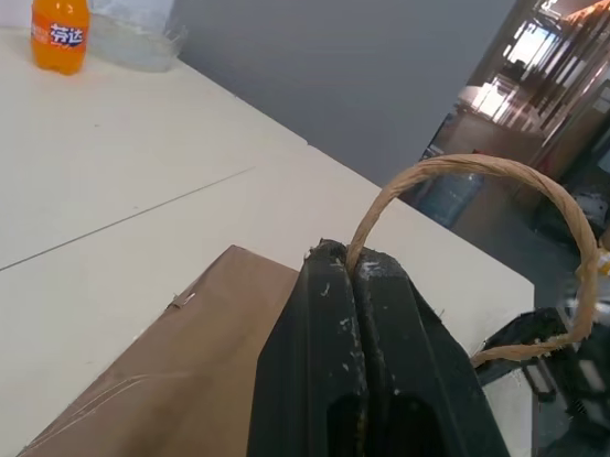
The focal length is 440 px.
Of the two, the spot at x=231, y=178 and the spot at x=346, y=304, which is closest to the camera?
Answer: The spot at x=346, y=304
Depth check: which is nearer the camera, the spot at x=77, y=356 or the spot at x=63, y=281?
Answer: The spot at x=77, y=356
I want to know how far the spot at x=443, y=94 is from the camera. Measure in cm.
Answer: 78.8 cm
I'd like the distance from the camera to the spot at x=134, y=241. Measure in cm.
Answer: 35.3 cm
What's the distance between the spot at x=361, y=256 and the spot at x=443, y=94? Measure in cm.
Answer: 78.6 cm
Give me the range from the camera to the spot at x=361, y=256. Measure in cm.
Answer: 8.4 cm
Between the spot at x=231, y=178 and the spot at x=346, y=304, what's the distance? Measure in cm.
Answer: 44.4 cm
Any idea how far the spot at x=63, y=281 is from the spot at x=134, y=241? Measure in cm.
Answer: 6.7 cm
